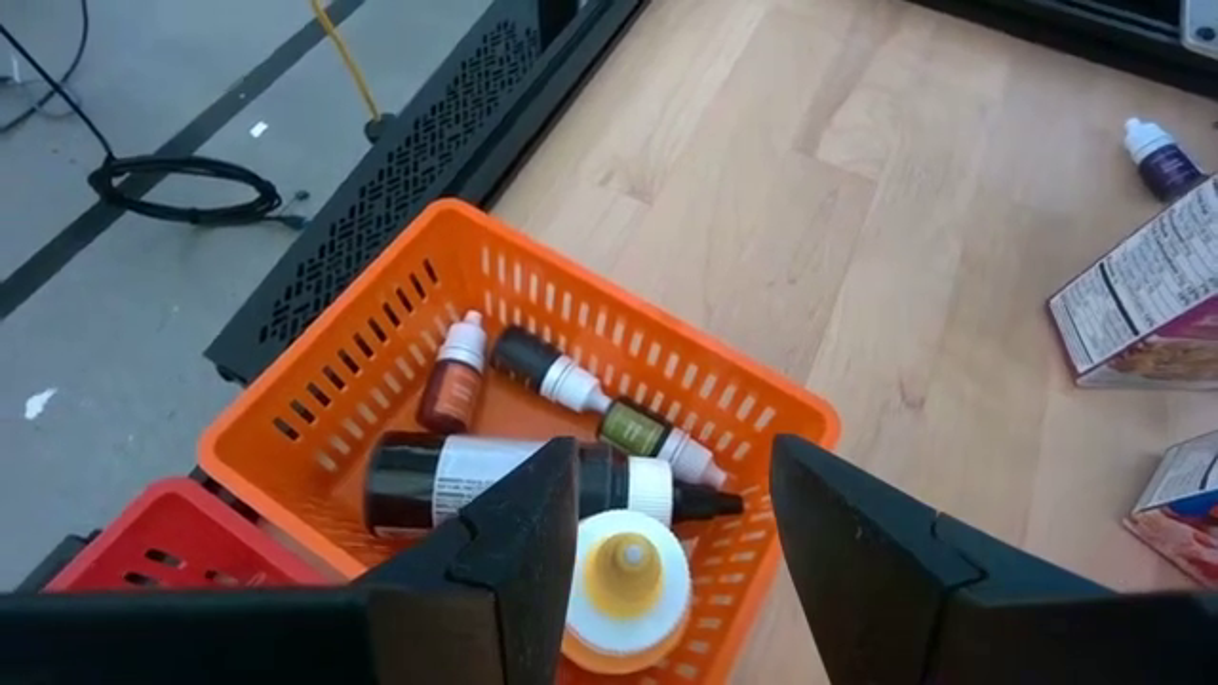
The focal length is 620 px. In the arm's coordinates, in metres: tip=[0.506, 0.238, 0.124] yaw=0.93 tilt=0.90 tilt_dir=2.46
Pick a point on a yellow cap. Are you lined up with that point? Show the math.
Yellow cap: at (628, 575)
Spot straight below the gripper: (627, 584)
Gap right in the image ≈ -0.007 m
Gap up in the image ≈ -0.016 m
Image right, in the arm's axes = (cos(yaw), sin(yaw)) = (cos(0.93), sin(0.93)) = (0.598, 0.802)
Image up, in the arm's axes = (-sin(yaw), cos(yaw)) = (-0.802, 0.598)
Move = gap right × image right + gap up × image up = -0.007 × (0.598, 0.802) + (-0.016) × (-0.802, 0.598) = (0.009, -0.015) m
Target = tip + move = (0.506, 0.238) + (0.009, -0.015) = (0.515, 0.223) m
Length of the move = √(0.009² + (-0.015)²) = 0.017 m
Lined up (within 0.02 m)? 0.017 < 0.02, so yes
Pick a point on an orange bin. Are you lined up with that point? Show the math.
Orange bin: at (364, 383)
Spot straight below the gripper: (627, 584)
Gap right in the image ≈ -0.091 m
Gap up in the image ≈ 0.059 m
Image right, in the arm's axes = (cos(yaw), sin(yaw)) = (cos(0.93), sin(0.93)) = (0.598, 0.802)
Image up, in the arm's axes = (-sin(yaw), cos(yaw)) = (-0.802, 0.598)
Move = gap right × image right + gap up × image up = -0.091 × (0.598, 0.802) + 0.059 × (-0.802, 0.598) = (-0.102, -0.038) m
Target = tip + move = (0.506, 0.238) + (-0.102, -0.038) = (0.404, 0.200) m
Length of the move = √((-0.102)² + (-0.038)²) = 0.109 m
Lined up (within 0.02 m)? 0.109 ≥ 0.02, so no
